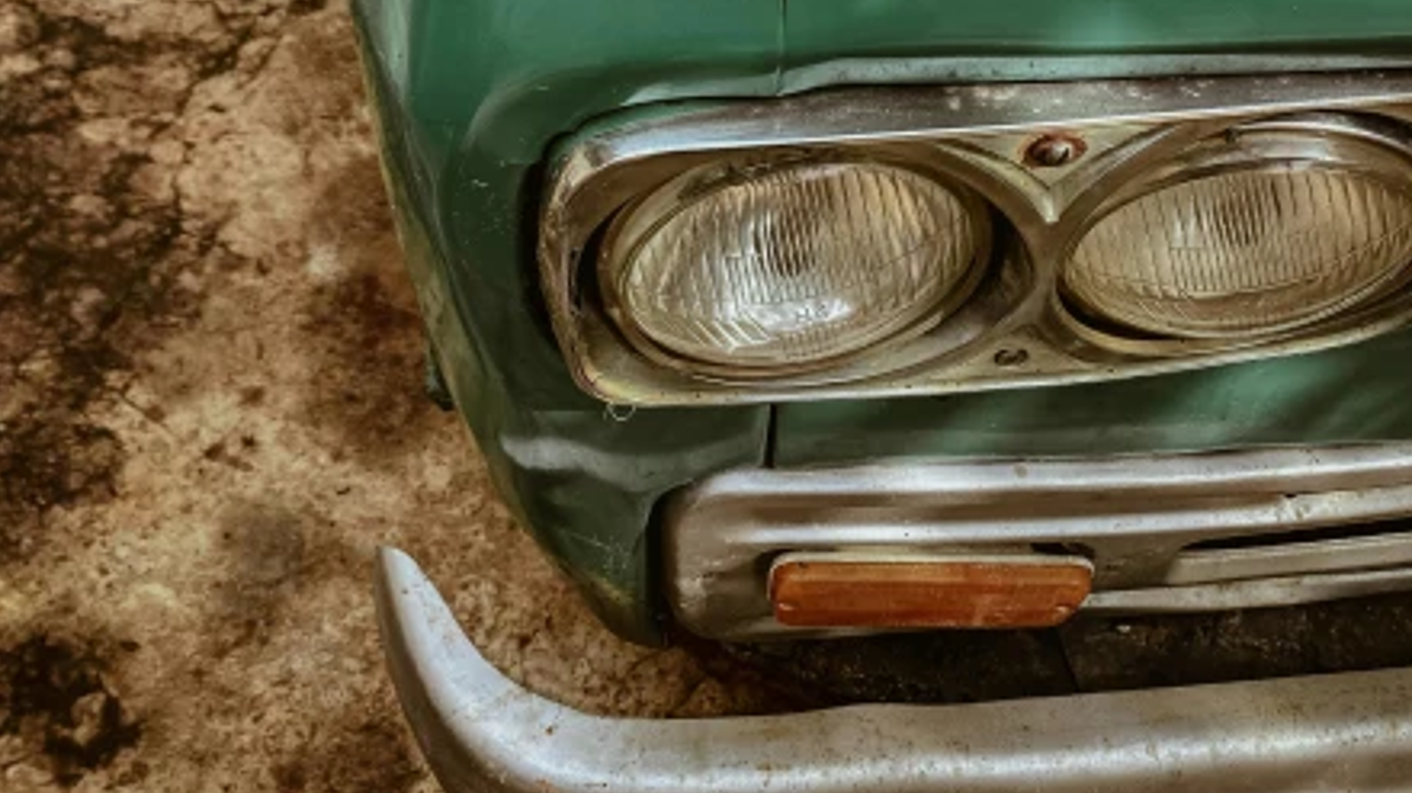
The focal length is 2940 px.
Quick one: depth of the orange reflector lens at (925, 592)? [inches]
47.0

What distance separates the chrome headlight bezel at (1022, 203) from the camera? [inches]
41.3

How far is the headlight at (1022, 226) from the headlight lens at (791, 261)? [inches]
3.3

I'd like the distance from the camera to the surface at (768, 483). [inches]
45.3

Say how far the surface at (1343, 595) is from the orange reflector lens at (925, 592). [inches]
8.7

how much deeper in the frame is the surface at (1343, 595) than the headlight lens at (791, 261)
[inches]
9.4

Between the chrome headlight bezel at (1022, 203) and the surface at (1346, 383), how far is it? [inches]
7.7

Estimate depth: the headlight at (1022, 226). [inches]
41.6

